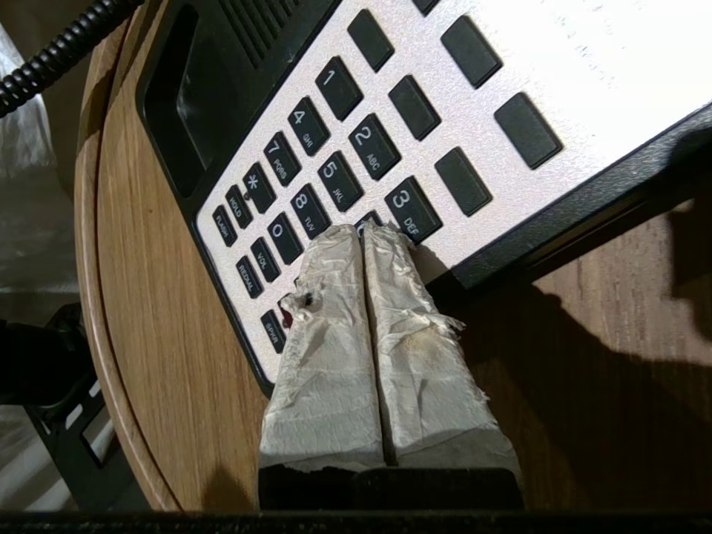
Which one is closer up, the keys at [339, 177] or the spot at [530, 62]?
The spot at [530, 62]
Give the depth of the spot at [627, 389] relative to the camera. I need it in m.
0.135 m
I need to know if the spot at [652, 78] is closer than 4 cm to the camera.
Nope
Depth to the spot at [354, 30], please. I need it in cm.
12.6 cm
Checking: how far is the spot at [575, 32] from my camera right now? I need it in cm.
9.5 cm
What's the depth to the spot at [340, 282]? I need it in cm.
10.1 cm
